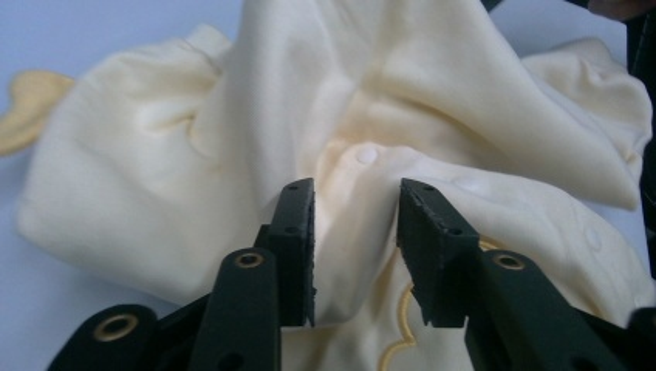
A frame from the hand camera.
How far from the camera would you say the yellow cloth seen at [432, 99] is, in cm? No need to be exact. It's 15 centimetres away.
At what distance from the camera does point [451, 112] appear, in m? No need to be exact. It's about 0.15 metres away.
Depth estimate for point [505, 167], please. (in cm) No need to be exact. The camera is 17 centimetres from point [505, 167].
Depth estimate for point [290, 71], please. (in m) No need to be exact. Depth: 0.12 metres.
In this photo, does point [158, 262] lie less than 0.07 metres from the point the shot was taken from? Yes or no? no
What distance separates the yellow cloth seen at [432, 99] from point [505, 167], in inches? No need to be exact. Roughly 2 inches.
